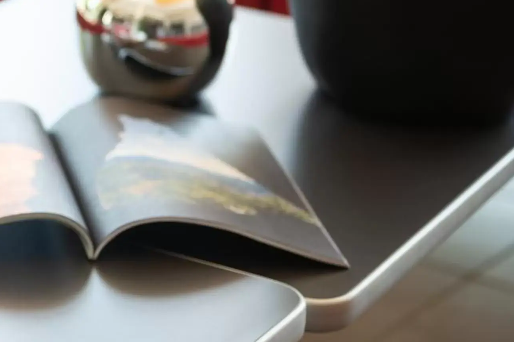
From this vantage point, how far off is the chrome apple ornament at (153,24)? A rough figure will do. Tell me briefly. Answer: Looking through the camera, the chrome apple ornament at (153,24) is about 6 feet away.
